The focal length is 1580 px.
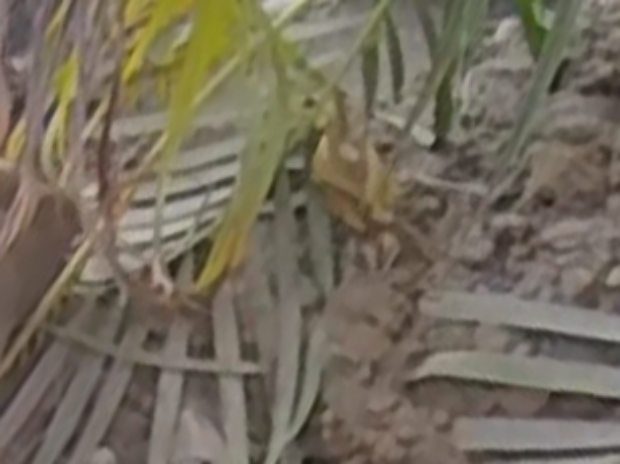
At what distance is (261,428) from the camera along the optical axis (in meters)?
0.754

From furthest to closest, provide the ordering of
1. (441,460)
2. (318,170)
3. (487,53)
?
(487,53)
(318,170)
(441,460)

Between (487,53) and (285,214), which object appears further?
(487,53)

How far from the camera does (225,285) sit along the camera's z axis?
0.796 m

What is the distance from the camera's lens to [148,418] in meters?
0.752

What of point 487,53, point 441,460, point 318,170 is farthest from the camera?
point 487,53

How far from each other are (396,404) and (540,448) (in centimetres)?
7.1

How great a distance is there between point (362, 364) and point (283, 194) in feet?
0.358

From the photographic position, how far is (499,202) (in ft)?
2.664

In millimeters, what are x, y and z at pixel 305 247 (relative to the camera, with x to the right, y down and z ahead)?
(-2, 8, 815)

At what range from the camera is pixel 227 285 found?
2.613 feet

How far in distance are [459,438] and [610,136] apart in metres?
0.194

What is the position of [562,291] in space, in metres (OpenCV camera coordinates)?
(0.117, 0.028, 0.753)

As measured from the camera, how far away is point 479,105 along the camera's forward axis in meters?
0.916

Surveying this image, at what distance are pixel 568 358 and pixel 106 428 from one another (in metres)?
0.217

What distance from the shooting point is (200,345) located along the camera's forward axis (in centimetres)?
77.5

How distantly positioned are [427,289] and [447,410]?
0.064 m

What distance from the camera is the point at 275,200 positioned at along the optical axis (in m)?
0.828

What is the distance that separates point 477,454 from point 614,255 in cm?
11.4

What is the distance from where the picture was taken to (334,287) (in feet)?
2.624

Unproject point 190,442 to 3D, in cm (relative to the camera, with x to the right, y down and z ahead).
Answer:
(-5.5, 9.8, 72.8)

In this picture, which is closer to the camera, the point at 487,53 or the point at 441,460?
the point at 441,460
